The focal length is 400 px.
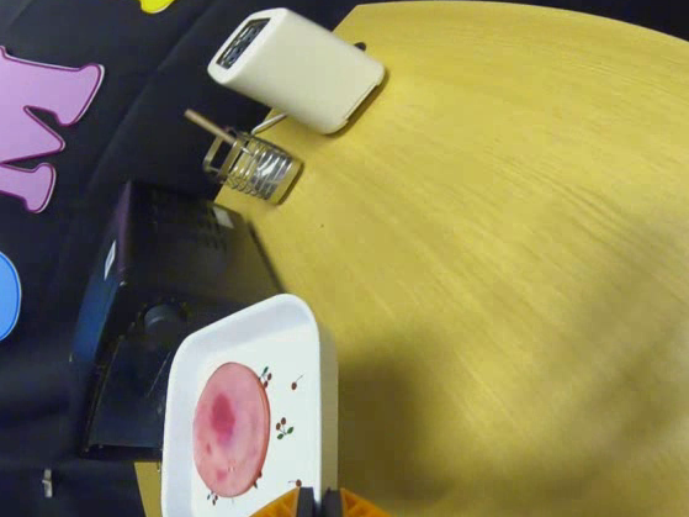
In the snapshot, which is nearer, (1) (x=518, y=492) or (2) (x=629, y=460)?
(2) (x=629, y=460)

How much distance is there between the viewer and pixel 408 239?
33.3cm

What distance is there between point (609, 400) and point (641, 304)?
0.064m

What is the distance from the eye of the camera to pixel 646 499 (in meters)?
0.130

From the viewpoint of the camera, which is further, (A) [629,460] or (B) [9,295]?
(B) [9,295]

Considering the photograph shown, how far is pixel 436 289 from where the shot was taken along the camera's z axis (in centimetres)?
29.4

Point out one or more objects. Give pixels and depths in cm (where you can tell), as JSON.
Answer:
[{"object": "tabletop", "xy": [574, 275], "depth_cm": 22.0}, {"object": "white plate", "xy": [248, 362]}]

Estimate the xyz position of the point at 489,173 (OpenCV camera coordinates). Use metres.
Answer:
(0.111, -0.079, 0.294)

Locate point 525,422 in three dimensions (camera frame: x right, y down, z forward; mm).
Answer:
(111, 107, 206)

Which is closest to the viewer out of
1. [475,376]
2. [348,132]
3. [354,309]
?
[475,376]

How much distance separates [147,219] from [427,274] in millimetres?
275

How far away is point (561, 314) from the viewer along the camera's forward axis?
21.8 cm

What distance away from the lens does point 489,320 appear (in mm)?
253

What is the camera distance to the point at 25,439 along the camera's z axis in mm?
741

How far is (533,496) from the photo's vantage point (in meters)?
0.179

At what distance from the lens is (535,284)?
0.779 ft

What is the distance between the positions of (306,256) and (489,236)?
214mm

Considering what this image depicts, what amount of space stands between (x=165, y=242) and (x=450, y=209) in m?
0.250
